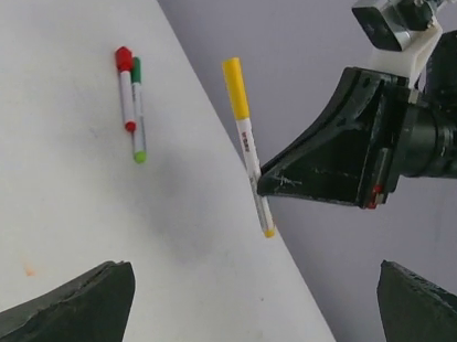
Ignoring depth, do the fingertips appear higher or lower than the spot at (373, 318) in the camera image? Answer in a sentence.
The fingertips are higher in the camera image.

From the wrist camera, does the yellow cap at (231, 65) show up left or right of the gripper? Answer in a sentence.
I'm going with left.

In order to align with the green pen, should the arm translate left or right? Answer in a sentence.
That's left.

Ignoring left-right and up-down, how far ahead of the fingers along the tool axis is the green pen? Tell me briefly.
0.24 m more.

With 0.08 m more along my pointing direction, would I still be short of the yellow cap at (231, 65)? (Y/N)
Y.

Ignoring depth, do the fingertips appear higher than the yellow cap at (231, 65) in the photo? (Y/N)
N.

